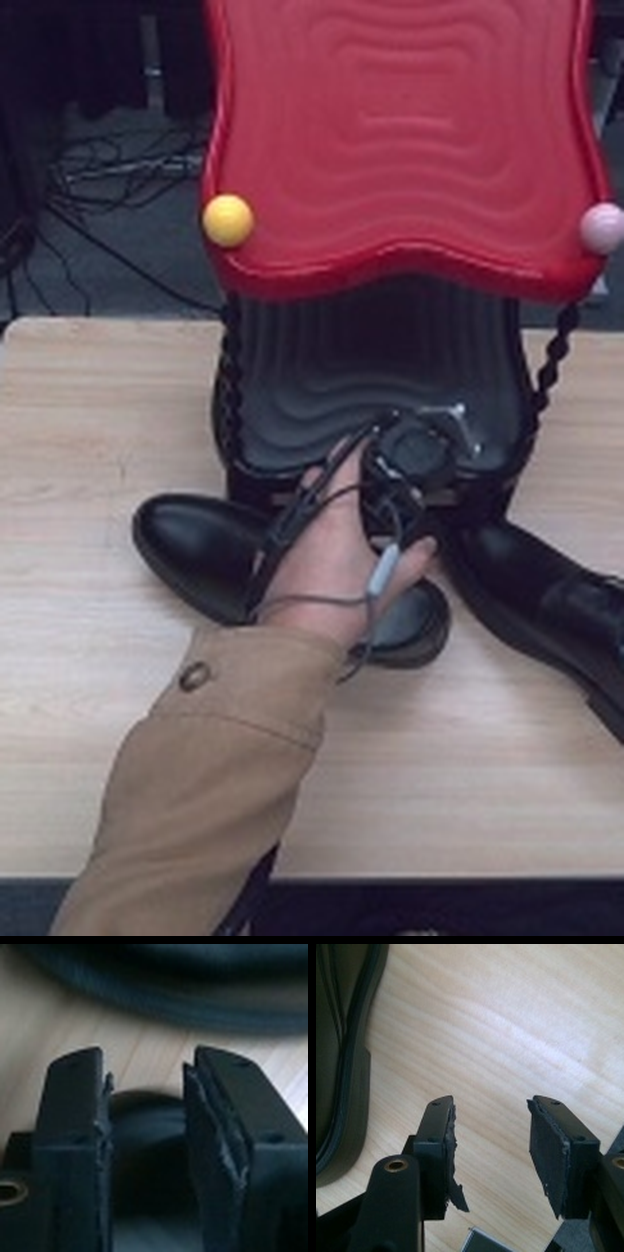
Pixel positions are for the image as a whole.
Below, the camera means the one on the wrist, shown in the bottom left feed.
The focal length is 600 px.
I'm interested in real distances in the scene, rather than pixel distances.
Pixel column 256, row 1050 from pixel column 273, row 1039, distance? about 0.8 centimeters
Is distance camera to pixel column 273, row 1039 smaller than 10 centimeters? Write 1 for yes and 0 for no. 0
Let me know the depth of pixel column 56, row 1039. about 21.9 centimeters
